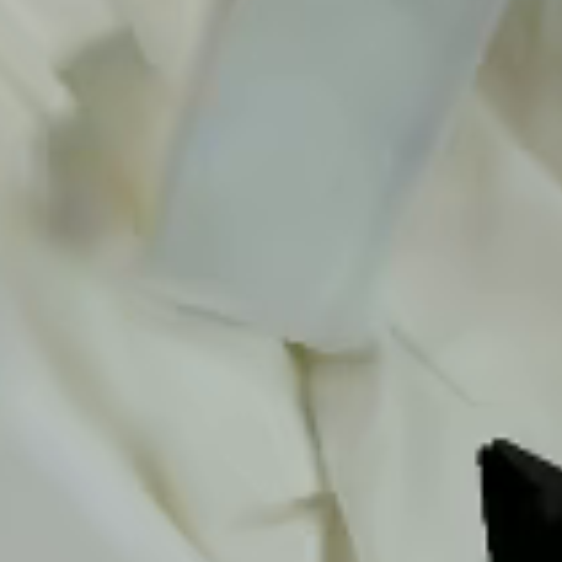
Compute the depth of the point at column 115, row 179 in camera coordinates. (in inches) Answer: 13.3 inches
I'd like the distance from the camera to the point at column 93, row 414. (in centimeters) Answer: 33.7 centimeters
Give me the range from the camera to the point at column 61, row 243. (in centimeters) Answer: 33.3 centimeters
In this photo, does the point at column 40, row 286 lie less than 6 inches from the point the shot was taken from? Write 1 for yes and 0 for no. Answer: 0
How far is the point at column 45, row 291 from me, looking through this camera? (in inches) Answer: 13.1 inches
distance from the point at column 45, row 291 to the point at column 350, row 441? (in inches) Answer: 3.9 inches
